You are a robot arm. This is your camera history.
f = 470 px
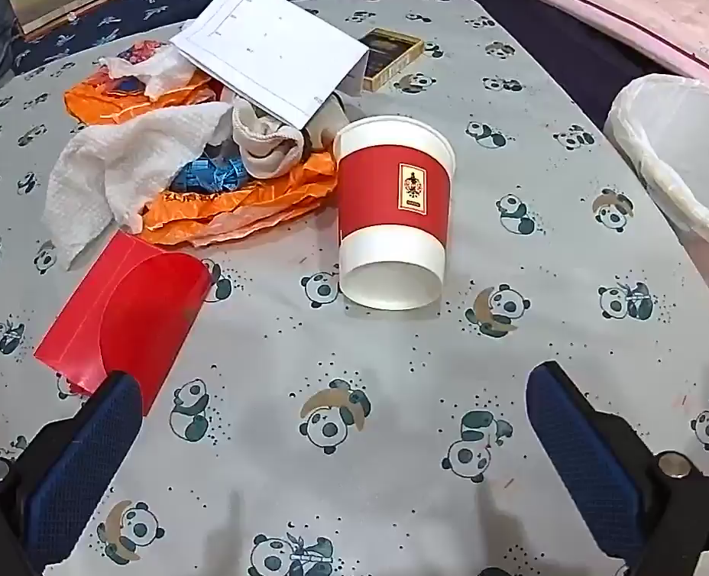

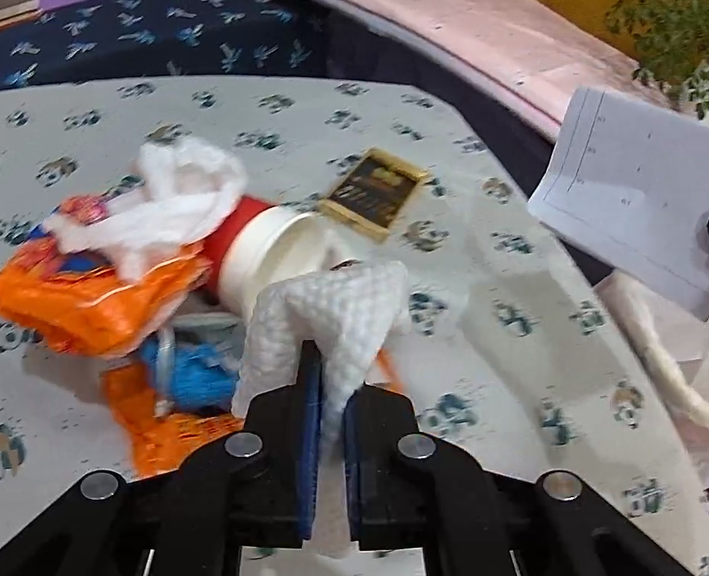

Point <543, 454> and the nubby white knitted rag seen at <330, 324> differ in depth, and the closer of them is the nubby white knitted rag seen at <330, 324>.
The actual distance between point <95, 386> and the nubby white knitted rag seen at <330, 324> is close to 17.6 cm.
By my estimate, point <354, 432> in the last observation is 8.6 cm from the camera.
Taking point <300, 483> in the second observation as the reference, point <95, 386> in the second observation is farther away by 14.8 cm.
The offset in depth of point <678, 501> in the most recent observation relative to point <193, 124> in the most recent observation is -13.7 cm.
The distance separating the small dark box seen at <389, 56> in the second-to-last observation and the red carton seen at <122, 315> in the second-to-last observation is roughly 31.4 cm.
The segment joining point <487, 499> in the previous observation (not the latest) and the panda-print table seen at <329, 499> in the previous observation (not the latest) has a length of 6.9 cm.
